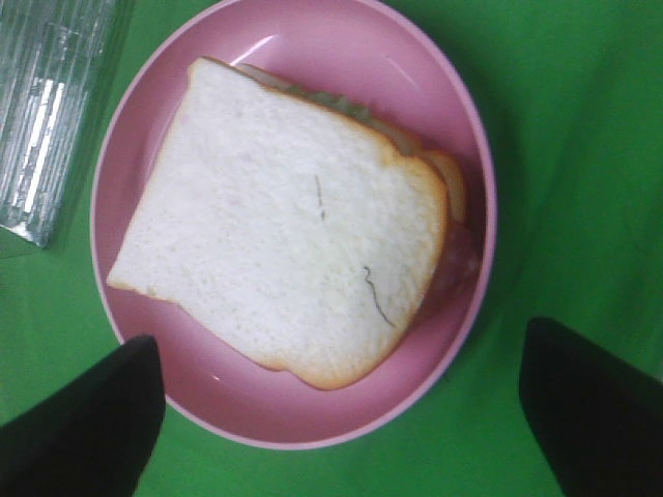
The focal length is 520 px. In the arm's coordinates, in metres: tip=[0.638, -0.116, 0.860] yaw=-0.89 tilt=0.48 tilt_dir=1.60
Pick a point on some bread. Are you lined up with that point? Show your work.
Bread: at (284, 223)
Going straight down, the gripper lands at: (404, 302)
Error right in the picture ~ -0.050 m
Error up in the picture ~ 0.026 m
Picture right, in the arm's axes = (cos(yaw), sin(yaw)) = (cos(-0.89), sin(-0.89)) = (0.629, -0.777)
Picture up, in the arm's axes = (-sin(yaw), cos(yaw)) = (0.777, 0.629)
Move = error right * picture right + error up * picture up = -0.050 * (0.629, -0.777) + 0.026 * (0.777, 0.629) = (-0.011, 0.055) m
New position = tip + move = (0.638, -0.116) + (-0.011, 0.055) = (0.627, -0.061) m
Distance to move = sqrt((-0.011)**2 + 0.055**2) = 0.056 m
Lined up (within 0.02 m)? 0.056 >= 0.02, so no
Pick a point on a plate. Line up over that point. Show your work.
Plate: at (357, 49)
Going straight down, the gripper lands at: (404, 302)
Error right in the picture ~ -0.036 m
Error up in the picture ~ 0.105 m
Picture right, in the arm's axes = (cos(yaw), sin(yaw)) = (cos(-0.89), sin(-0.89)) = (0.629, -0.777)
Picture up, in the arm's axes = (-sin(yaw), cos(yaw)) = (0.777, 0.629)
Move = error right * picture right + error up * picture up = -0.036 * (0.629, -0.777) + 0.105 * (0.777, 0.629) = (0.059, 0.094) m
New position = tip + move = (0.638, -0.116) + (0.059, 0.094) = (0.697, -0.022) m
Distance to move = sqrt(0.059**2 + 0.094**2) = 0.111 m
Lined up before the move (within 0.02 m)? 0.111 >= 0.02, so no
